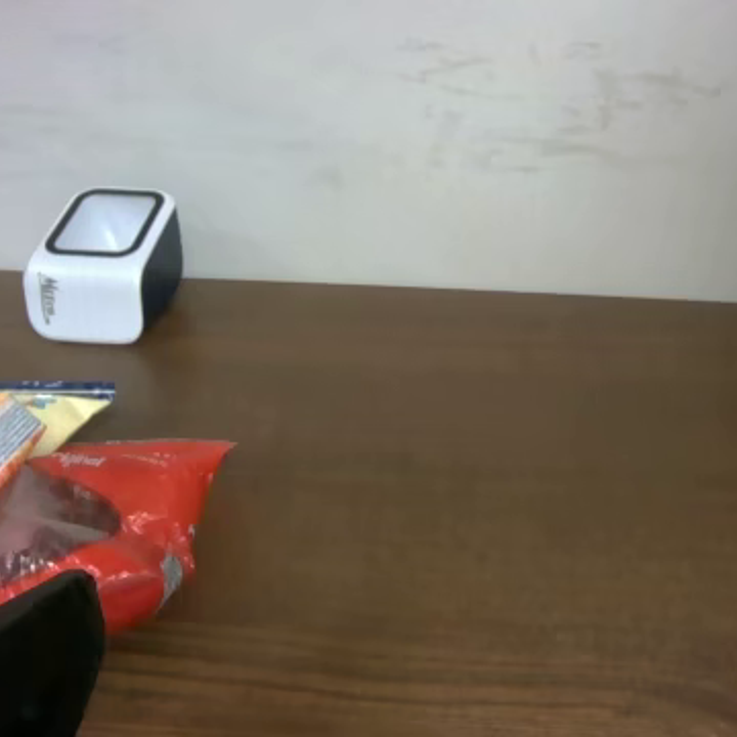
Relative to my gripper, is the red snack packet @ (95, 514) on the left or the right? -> left
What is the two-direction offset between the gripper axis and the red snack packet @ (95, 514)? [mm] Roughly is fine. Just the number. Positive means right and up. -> [-147, -113]
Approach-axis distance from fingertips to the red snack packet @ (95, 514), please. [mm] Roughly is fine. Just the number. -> 169
